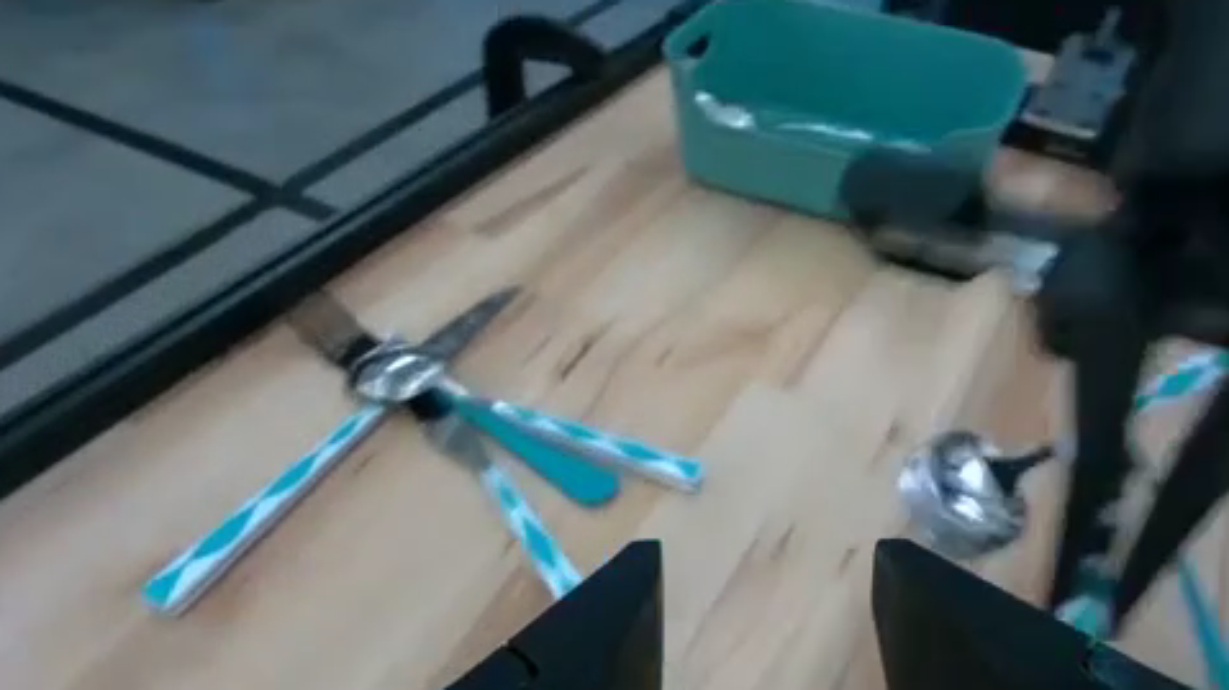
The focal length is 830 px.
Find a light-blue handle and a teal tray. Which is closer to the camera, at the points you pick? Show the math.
Light-blue handle: pixel (660, 465), depth ≈ 35.8 cm
Teal tray: pixel (814, 80), depth ≈ 56.5 cm
Depths: 35.8 < 56.5
Closer to the camera: light-blue handle
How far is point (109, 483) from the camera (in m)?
0.34
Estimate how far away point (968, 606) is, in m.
0.08
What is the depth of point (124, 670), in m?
0.28
